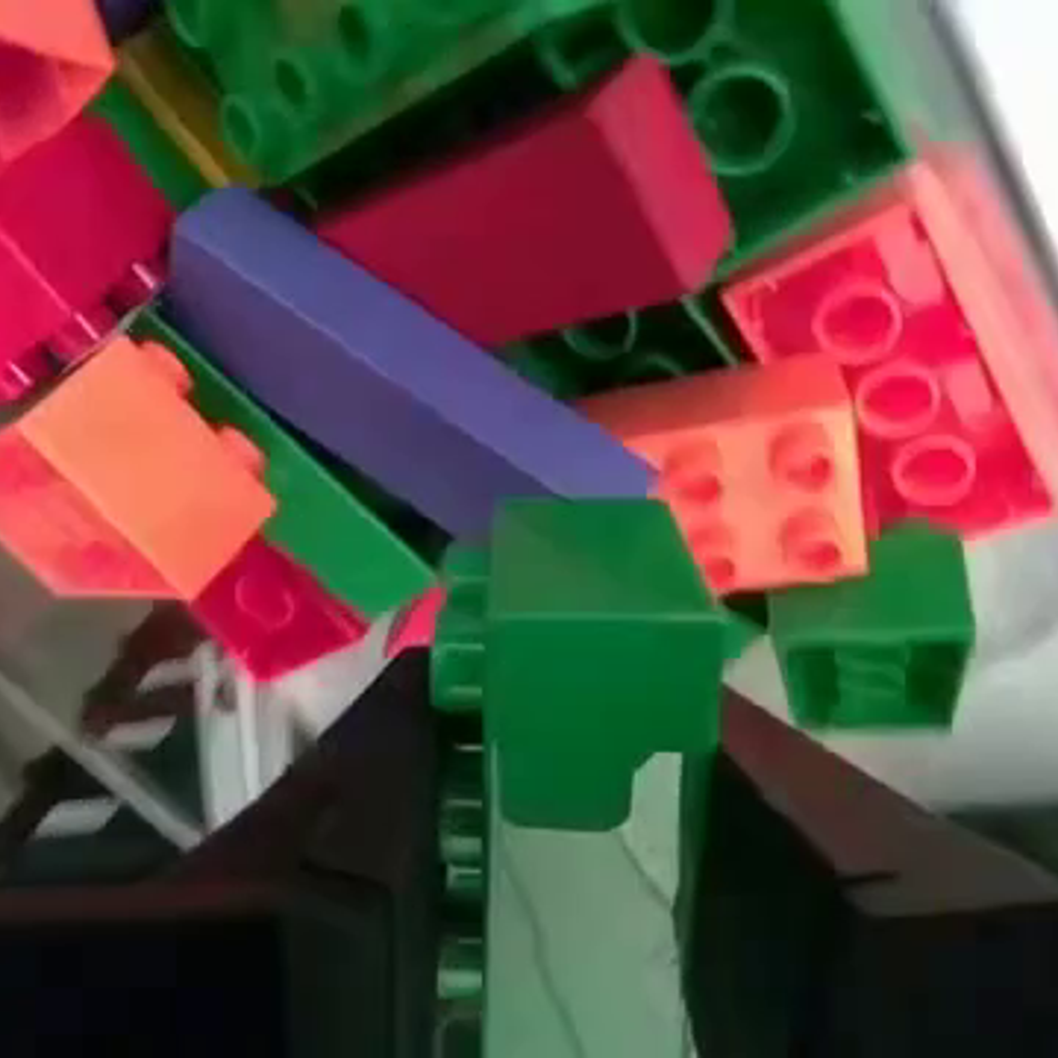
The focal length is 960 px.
A cursor meant for the green block at (583, 683) was placed on the orange block at (121, 465) by mistake. Which direction, as seen in this photo, corrects it: right or left? right
Seen by the camera, which item is not farther right, the purple block at (386, 386) or the orange block at (121, 465)? the orange block
Which of the purple block at (386, 386) or the dark red block at (533, 201) survives longer if the picture is cropped downward from its top? the purple block
In image coordinates where x increases rightward, what sign, positive or negative, does the horizontal displacement from the green block at (583, 683) to the purple block at (386, 386) have? negative
